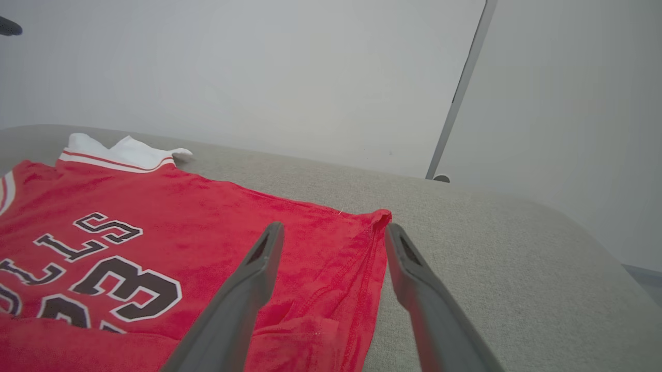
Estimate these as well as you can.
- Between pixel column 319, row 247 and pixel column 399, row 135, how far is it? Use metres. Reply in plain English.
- Around 0.422 metres, point to point.
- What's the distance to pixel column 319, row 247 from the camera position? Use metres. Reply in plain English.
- That's 0.235 metres.
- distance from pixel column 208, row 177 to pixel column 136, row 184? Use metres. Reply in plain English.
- Just about 0.077 metres.
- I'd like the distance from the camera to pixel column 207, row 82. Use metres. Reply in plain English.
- That's 0.552 metres.
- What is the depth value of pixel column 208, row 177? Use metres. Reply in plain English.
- About 0.327 metres from the camera.
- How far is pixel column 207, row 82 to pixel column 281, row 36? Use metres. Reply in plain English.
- The distance is about 0.193 metres.
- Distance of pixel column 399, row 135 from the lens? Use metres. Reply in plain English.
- Close to 0.582 metres.
